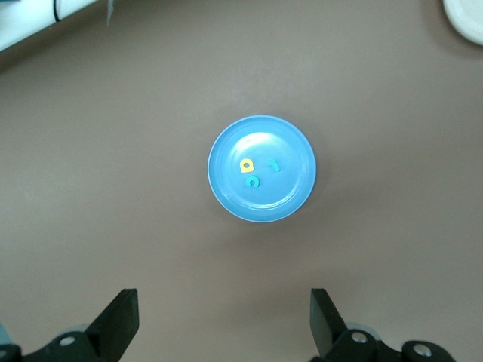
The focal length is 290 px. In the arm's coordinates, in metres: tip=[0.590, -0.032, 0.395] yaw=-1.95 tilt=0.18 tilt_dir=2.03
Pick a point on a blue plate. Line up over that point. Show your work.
Blue plate: at (262, 158)
Spot straight below the gripper: (264, 170)
Offset right in the image ≈ -0.005 m
Offset up in the image ≈ 0.022 m
Image right, in the arm's axes = (cos(yaw), sin(yaw)) = (cos(-1.95), sin(-1.95)) = (-0.370, -0.929)
Image up, in the arm's axes = (-sin(yaw), cos(yaw)) = (0.929, -0.370)
Move = offset right * image right + offset up * image up = -0.005 * (-0.370, -0.929) + 0.022 * (0.929, -0.370) = (0.022, -0.003) m
New position = tip + move = (0.590, -0.032) + (0.022, -0.003) = (0.612, -0.035) m
Distance to move = sqrt(0.022^2 + (-0.003)^2) = 0.022 m
Lined up to begin with (within 0.02 m)? 0.022 >= 0.02, so no
